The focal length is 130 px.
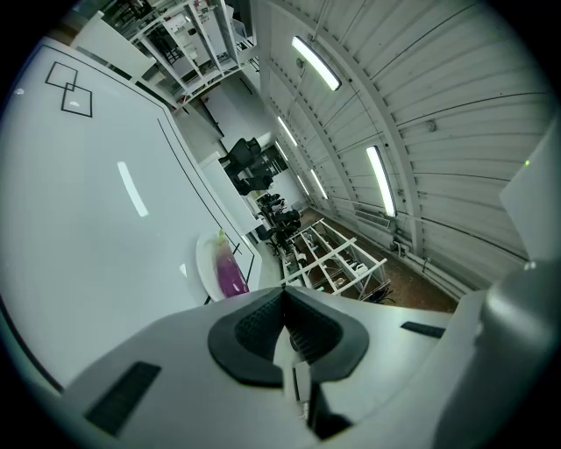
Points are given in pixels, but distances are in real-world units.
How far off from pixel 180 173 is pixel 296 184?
394.0 cm

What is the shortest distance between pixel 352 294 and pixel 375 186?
2.04 metres

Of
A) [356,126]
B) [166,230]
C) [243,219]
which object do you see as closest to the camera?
[166,230]

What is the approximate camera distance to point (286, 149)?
11.901ft

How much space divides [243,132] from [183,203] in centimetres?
412.8

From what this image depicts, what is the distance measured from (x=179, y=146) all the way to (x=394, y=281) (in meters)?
2.90

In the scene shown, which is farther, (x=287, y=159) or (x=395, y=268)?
(x=287, y=159)

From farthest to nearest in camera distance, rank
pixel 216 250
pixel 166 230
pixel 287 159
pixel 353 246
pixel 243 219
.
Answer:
pixel 287 159, pixel 353 246, pixel 243 219, pixel 216 250, pixel 166 230

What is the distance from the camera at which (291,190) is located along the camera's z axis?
4045mm

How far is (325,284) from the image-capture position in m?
2.40

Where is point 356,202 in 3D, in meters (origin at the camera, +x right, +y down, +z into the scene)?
(1.851, -0.523, 2.981)

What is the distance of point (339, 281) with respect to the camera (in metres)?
1.91

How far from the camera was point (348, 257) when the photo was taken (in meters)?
2.62

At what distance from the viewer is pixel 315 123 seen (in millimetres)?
2554

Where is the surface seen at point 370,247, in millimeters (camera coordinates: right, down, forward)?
(2000, 542, 2620)

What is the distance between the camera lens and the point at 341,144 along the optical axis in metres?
2.40

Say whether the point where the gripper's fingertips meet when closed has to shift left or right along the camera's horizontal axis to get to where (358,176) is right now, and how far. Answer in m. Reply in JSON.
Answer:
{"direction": "right", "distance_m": 1.672}

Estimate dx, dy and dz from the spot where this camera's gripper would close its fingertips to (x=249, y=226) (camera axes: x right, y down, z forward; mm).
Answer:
(-126, -41, 386)

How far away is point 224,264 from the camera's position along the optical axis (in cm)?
23.2

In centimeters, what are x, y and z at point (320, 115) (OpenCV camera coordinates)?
(85.7, -233.7, 234.3)

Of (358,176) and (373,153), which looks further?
(358,176)

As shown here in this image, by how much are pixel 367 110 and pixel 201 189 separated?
2.33m

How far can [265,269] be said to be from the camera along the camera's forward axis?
2.31m

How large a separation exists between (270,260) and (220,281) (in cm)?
267.3

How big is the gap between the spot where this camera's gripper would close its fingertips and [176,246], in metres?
0.19

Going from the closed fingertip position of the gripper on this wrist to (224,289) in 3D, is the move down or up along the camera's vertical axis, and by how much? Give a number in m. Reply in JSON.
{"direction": "down", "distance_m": 0.067}

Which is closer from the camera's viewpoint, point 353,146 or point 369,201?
point 353,146
